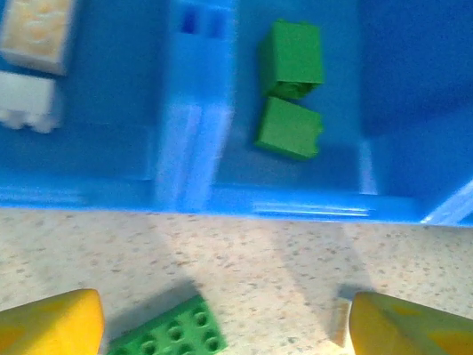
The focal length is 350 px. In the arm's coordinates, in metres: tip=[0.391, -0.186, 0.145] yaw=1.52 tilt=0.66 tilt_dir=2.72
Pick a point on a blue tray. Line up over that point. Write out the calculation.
Blue tray: at (204, 197)
Where the gripper would land: (171, 263)
Error right in the image ~ 0.006 m
Error up in the image ~ 0.036 m
Image right, in the arm's axes = (cos(yaw), sin(yaw)) = (cos(1.52), sin(1.52)) = (0.051, 0.999)
Image up, in the arm's axes = (-sin(yaw), cos(yaw)) = (-0.999, 0.051)
Move = error right * image right + error up * image up = 0.006 * (0.051, 0.999) + 0.036 * (-0.999, 0.051) = (-0.036, 0.008) m
Goal = tip + move = (0.391, -0.186) + (-0.036, 0.008) = (0.355, -0.178) m
Length of the move = sqrt((-0.036)**2 + 0.008**2) = 0.037 m
Already lined up (within 0.02 m)? 0.037 >= 0.02, so no
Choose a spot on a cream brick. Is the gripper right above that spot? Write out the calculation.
Cream brick: at (38, 15)
Where the gripper would land: (171, 263)
Error right in the image ~ -0.080 m
Error up in the image ~ 0.139 m
Image right, in the arm's axes = (cos(yaw), sin(yaw)) = (cos(1.52), sin(1.52)) = (0.051, 0.999)
Image up, in the arm's axes = (-sin(yaw), cos(yaw)) = (-0.999, 0.051)
Move = error right * image right + error up * image up = -0.080 * (0.051, 0.999) + 0.139 * (-0.999, 0.051) = (-0.143, -0.073) m
Goal = tip + move = (0.391, -0.186) + (-0.143, -0.073) = (0.248, -0.259) m
Length of the move = sqrt((-0.143)**2 + (-0.073)**2) = 0.161 m
Lined up (within 0.02 m)? 0.161 >= 0.02, so no
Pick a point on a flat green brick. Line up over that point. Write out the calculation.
Flat green brick: at (168, 346)
Where the gripper would land: (171, 263)
Error right in the image ~ -0.004 m
Error up in the image ~ -0.044 m
Image right, in the arm's axes = (cos(yaw), sin(yaw)) = (cos(1.52), sin(1.52)) = (0.051, 0.999)
Image up, in the arm's axes = (-sin(yaw), cos(yaw)) = (-0.999, 0.051)
Move = error right * image right + error up * image up = -0.004 * (0.051, 0.999) + (-0.044) * (-0.999, 0.051) = (0.044, -0.006) m
Goal = tip + move = (0.391, -0.186) + (0.044, -0.006) = (0.435, -0.192) m
Length of the move = sqrt(0.044**2 + (-0.006)**2) = 0.044 m
Already lined up (within 0.02 m)? 0.044 >= 0.02, so no
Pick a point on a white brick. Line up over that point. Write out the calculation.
White brick: at (19, 99)
Where the gripper would land: (171, 263)
Error right in the image ~ -0.085 m
Error up in the image ~ 0.088 m
Image right, in the arm's axes = (cos(yaw), sin(yaw)) = (cos(1.52), sin(1.52)) = (0.051, 0.999)
Image up, in the arm's axes = (-sin(yaw), cos(yaw)) = (-0.999, 0.051)
Move = error right * image right + error up * image up = -0.085 * (0.051, 0.999) + 0.088 * (-0.999, 0.051) = (-0.092, -0.080) m
Goal = tip + move = (0.391, -0.186) + (-0.092, -0.080) = (0.299, -0.266) m
Length of the move = sqrt((-0.092)**2 + (-0.080)**2) = 0.122 m
Already lined up (within 0.02 m)? 0.122 >= 0.02, so no
